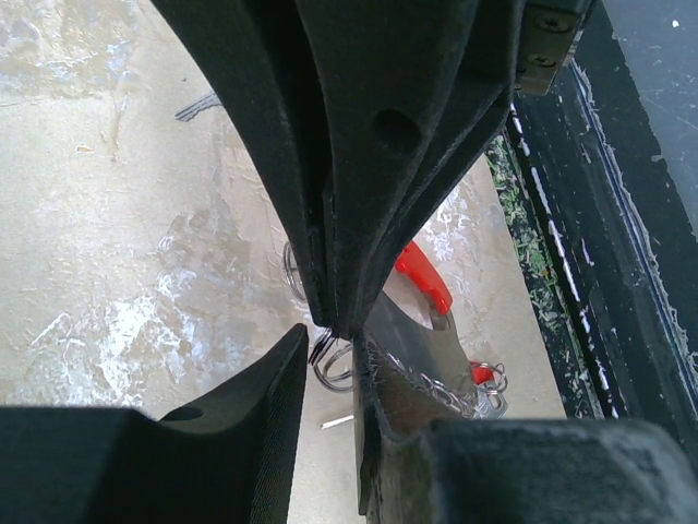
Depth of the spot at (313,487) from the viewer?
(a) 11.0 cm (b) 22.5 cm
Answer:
(b)
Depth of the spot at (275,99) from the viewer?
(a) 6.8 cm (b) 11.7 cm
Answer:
(a)
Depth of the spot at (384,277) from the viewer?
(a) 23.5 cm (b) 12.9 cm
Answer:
(b)
